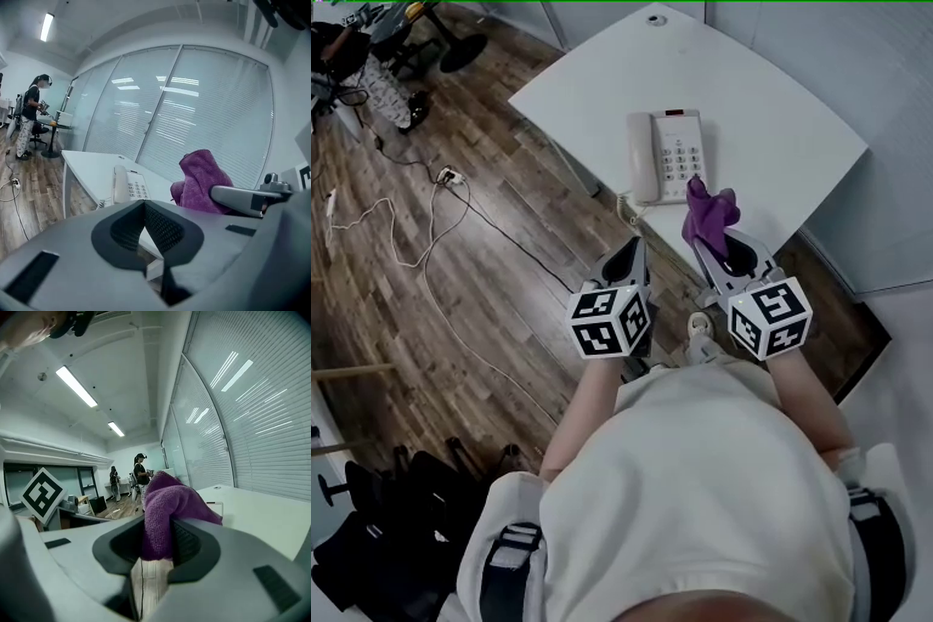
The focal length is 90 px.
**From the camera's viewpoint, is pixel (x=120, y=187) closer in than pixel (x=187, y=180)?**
No

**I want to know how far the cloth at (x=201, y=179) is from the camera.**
The cloth at (x=201, y=179) sits about 14.5 centimeters away.

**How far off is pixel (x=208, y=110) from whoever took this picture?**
72.0 centimeters, roughly.

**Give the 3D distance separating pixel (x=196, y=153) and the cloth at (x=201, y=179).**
approx 4.7 centimeters

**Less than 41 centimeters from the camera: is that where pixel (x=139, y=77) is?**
No

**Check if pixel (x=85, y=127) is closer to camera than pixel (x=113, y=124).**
No

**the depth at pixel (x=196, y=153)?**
I'd say 16.2 centimeters.

